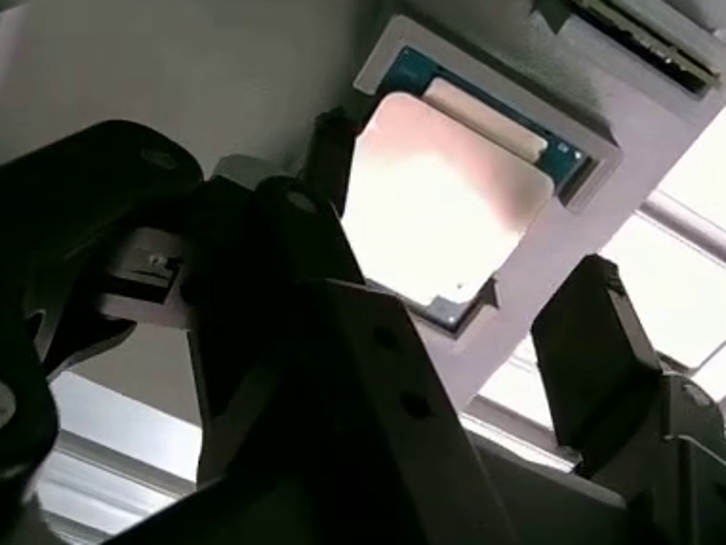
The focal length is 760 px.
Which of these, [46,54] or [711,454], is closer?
[711,454]

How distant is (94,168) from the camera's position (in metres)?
0.101

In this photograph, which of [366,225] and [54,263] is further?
[366,225]

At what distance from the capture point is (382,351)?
0.086 meters

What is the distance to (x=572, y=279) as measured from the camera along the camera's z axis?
0.487 ft

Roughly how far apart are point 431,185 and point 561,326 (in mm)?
41

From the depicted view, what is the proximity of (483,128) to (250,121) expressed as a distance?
0.172 feet

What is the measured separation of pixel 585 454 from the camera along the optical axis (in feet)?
0.403

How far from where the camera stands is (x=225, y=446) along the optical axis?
0.325 feet

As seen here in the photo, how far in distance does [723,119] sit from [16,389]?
16.0 centimetres

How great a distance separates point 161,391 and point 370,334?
14.4 cm

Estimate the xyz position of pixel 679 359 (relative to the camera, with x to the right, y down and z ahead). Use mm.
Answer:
(90, 25, 210)

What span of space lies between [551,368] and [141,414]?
5.37 inches

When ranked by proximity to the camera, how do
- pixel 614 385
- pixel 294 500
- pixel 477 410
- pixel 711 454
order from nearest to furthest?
pixel 294 500 → pixel 711 454 → pixel 614 385 → pixel 477 410

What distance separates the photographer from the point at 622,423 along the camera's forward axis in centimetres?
12.1

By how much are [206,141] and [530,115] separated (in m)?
0.073

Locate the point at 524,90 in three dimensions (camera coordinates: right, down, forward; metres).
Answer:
(0.033, -0.037, 0.153)

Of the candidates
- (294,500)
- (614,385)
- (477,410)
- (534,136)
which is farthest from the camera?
(477,410)

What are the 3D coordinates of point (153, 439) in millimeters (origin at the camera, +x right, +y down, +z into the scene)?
(-64, 51, 234)

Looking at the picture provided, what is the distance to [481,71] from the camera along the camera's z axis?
152 mm

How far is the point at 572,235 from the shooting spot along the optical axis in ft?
0.600

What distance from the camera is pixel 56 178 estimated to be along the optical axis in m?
0.097

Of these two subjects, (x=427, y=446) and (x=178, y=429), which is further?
(x=178, y=429)
